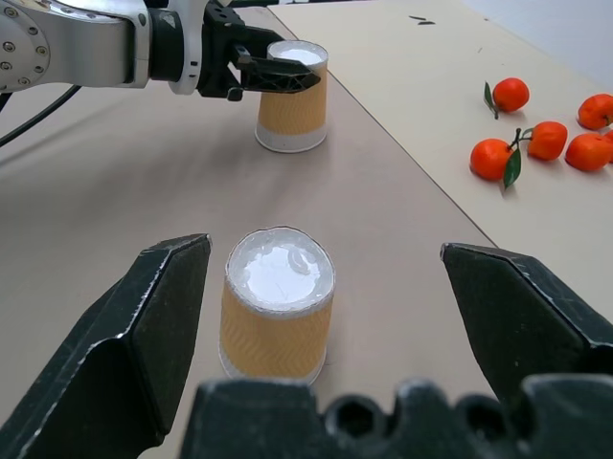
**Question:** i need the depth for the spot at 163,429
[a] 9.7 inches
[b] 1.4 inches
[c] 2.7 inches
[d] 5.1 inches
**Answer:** [c]

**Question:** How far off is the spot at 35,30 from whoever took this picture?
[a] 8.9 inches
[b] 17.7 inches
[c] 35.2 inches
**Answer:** [a]

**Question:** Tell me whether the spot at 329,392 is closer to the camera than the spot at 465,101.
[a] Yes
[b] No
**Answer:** [a]

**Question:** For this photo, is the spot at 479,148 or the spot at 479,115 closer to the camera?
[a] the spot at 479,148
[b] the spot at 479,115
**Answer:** [a]

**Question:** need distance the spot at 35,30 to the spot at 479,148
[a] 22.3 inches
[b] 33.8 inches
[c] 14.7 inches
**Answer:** [c]

